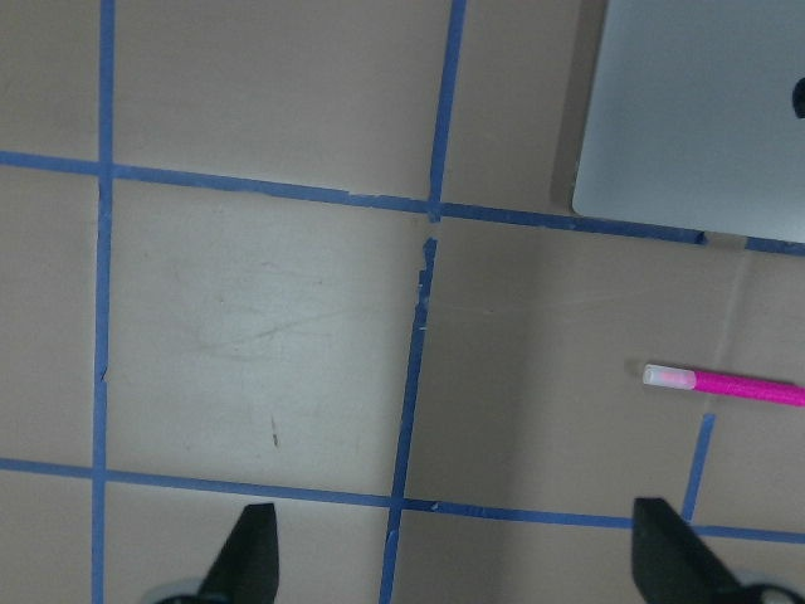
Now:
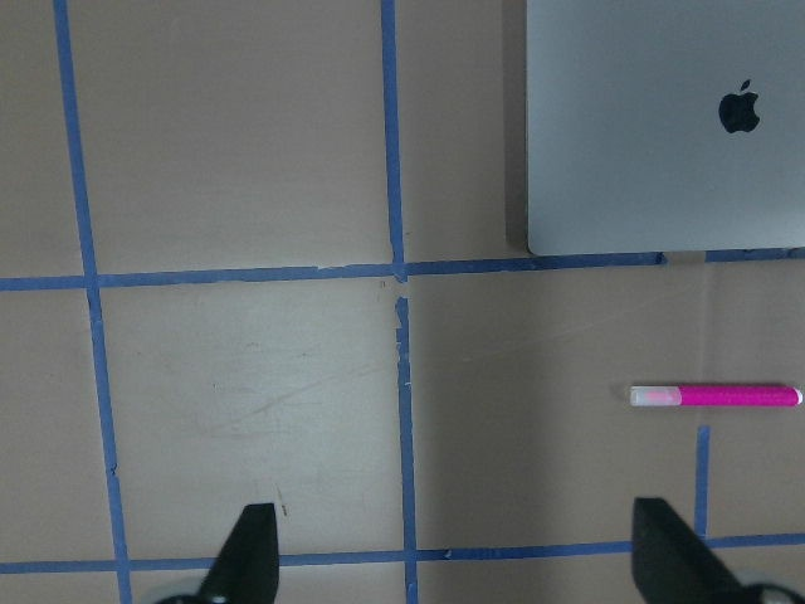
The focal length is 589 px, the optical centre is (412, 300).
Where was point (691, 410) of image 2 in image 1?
[700, 396]
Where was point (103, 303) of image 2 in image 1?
[115, 195]
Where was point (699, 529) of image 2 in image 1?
[686, 514]
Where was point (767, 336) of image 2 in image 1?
[790, 333]
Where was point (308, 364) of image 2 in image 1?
[324, 293]
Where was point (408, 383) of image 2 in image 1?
[423, 328]
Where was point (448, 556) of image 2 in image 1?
[434, 509]
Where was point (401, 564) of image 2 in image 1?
[386, 510]
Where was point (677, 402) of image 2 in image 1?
[689, 386]
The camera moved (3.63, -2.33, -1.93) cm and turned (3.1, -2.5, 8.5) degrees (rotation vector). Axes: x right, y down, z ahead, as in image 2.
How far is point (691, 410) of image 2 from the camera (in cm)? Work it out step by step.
Match in image 1: (700, 396)
Lens distortion: small
Without the rotation = (700, 396) rotated by (-3.1, 2.5, -8.5) degrees = (749, 384)
Disparity in x = 749 − 691 = 58 px
Pixels from centre = 749 − 412 = 337 px
Depth = (focal length × move right − pixels from centre × move ahead) / disparity = (589 × 3.63 − 337 × (-1.93)) / 58 = (2138.07 − (-650.41)) / 58 = 2788.48 / 58 = 48.1 cm
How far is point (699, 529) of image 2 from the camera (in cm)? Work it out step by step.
Match in image 1: (686, 514)
Lens distortion: small
Without the rotation = (686, 514) rotated by (-3.1, 2.5, -8.5) degrees = (756, 509)
Disparity in x = 756 − 699 = 57 px
Pixels from centre = 756 − 412 = 344 px
Depth = (focal length × move right − pixels from centre × move ahead) / disparity = (589 × 3.63 − 344 × (-1.93)) / 57 = (2138.07 − (-663.92)) / 57 = 2801.99 / 57 = 49.2 cm
